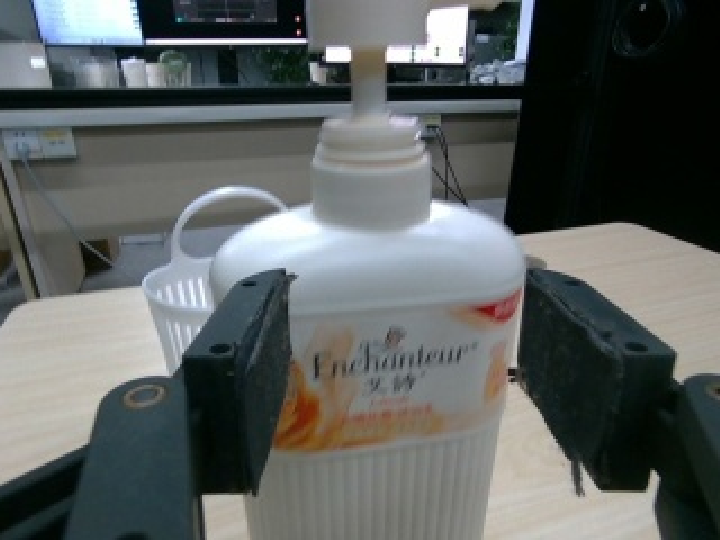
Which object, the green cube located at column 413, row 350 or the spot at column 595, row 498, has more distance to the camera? Green cube not found.
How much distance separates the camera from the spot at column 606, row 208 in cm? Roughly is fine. 149
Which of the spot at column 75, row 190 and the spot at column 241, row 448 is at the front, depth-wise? spot at column 241, row 448
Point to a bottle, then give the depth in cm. column 388, row 338, 13 cm
